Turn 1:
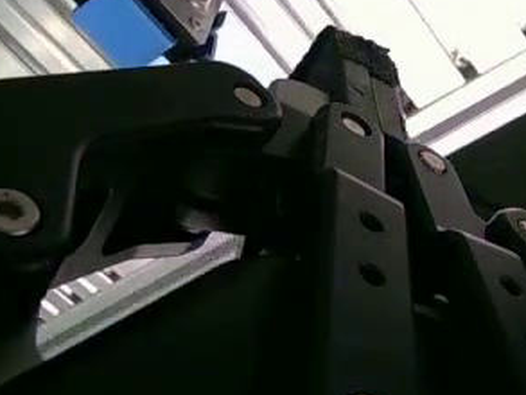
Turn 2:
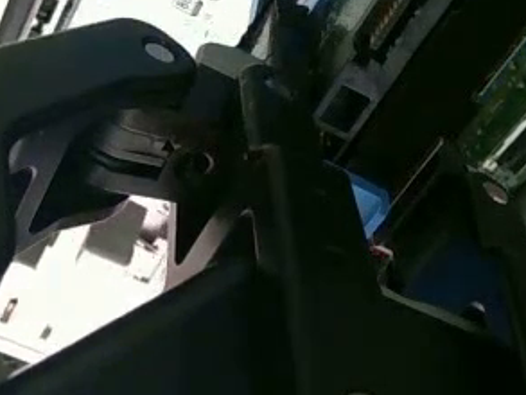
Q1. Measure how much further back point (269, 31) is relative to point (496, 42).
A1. Roughly 3.1 centimetres

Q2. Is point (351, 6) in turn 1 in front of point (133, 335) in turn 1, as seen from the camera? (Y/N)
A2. N

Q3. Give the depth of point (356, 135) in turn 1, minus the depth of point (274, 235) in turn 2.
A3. 3.6 centimetres

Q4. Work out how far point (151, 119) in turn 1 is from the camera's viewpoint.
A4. Roughly 9.7 centimetres

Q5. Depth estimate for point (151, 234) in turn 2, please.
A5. Roughly 60.1 centimetres

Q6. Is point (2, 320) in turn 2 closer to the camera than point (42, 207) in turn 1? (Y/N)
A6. N

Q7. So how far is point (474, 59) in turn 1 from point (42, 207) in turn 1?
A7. Roughly 34.6 centimetres

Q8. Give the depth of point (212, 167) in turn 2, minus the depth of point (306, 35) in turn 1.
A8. -27.1 centimetres

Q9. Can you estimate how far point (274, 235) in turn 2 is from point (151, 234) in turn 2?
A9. Roughly 52.6 centimetres

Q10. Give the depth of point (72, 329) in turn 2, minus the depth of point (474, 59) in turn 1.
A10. 31.5 centimetres

